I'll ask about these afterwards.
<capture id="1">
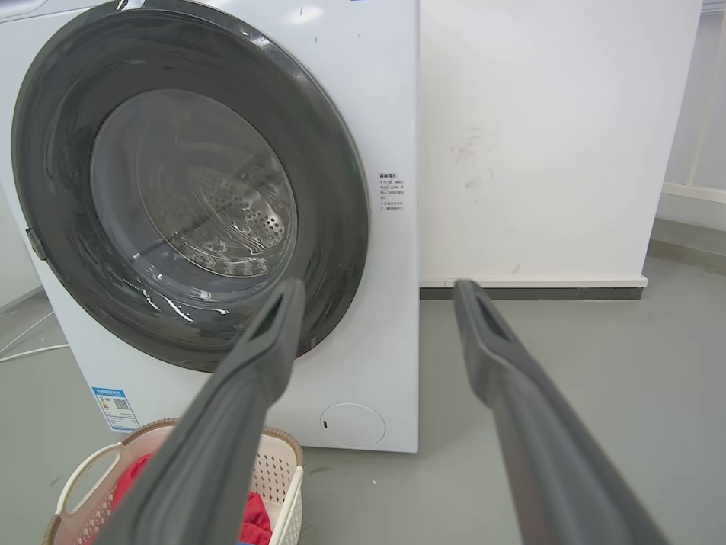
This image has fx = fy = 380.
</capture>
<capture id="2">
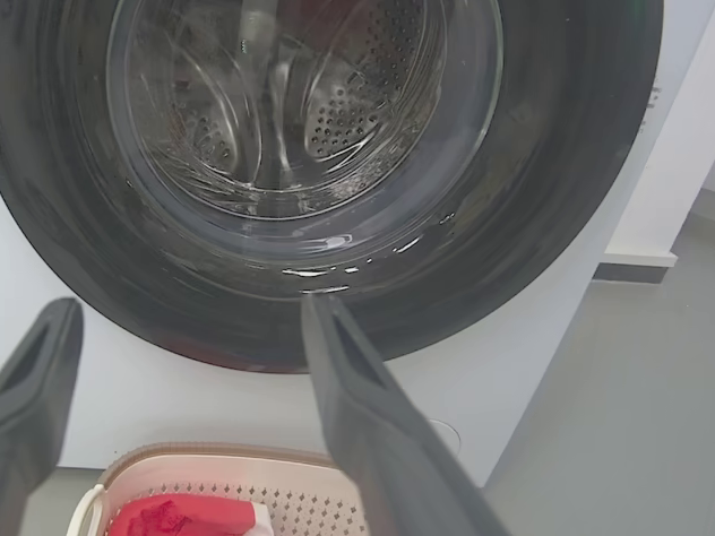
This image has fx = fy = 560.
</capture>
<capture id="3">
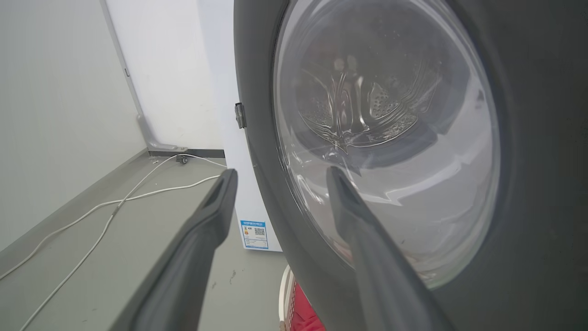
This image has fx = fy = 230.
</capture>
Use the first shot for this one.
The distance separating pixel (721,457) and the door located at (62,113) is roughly 115.2 cm.
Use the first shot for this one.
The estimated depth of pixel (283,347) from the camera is 9.4 cm.
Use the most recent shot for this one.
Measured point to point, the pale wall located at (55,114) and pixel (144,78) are 40.8 cm apart.
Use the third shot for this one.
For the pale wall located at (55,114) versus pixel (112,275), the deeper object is the pale wall located at (55,114).
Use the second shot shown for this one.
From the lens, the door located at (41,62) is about 36.3 cm away.
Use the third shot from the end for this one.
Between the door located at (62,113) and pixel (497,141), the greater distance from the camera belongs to pixel (497,141).
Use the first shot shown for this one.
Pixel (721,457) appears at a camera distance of 63.3 cm.
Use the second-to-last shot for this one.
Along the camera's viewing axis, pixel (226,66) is 45.8 cm out.
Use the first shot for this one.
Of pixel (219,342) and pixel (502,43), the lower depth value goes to pixel (219,342).
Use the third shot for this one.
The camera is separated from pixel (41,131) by 72.9 cm.
